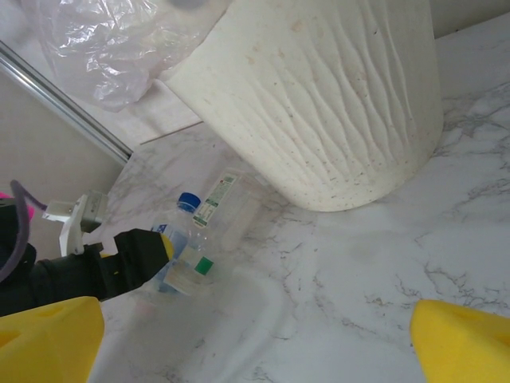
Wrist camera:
Prompt: Which image direction, left or right, takes a centred tool toward the crinkled translucent plastic bag at <107, 47>?
Response: Left.

Prompt: Which side of the crinkled translucent plastic bag at <107, 47> do I nudge, left or right, so it ends up closer to the middle of the image?
Response: Left.

